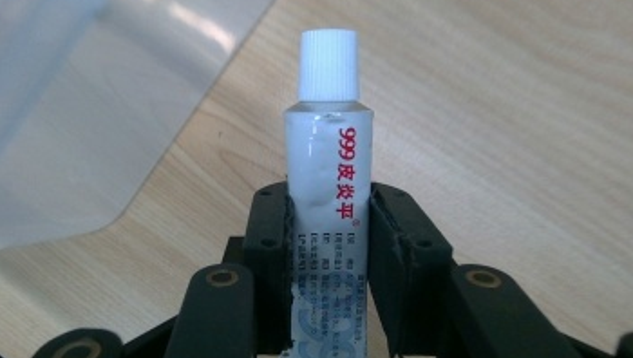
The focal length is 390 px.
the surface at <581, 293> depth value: 0.164 m
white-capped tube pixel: <328, 190>
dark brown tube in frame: No
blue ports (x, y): No blue ports in this image
